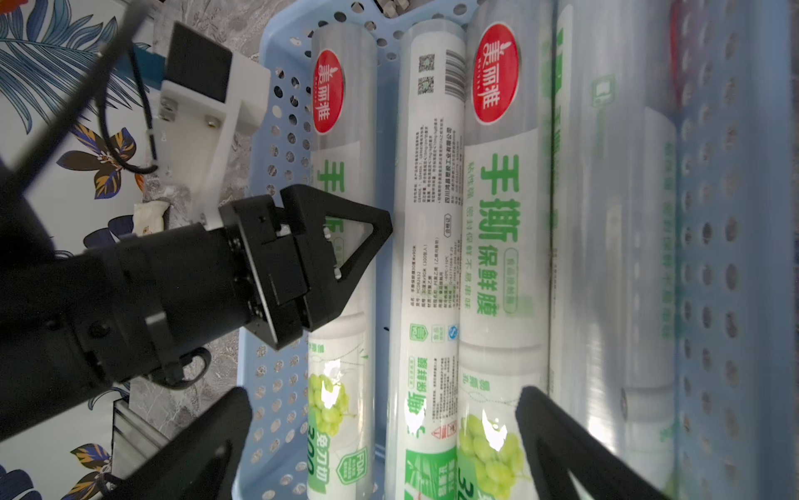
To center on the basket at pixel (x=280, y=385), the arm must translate left.
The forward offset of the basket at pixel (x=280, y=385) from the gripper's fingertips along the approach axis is 9.5 cm.
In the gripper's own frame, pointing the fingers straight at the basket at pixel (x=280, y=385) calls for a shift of 9.1 cm left and 11.0 cm down.
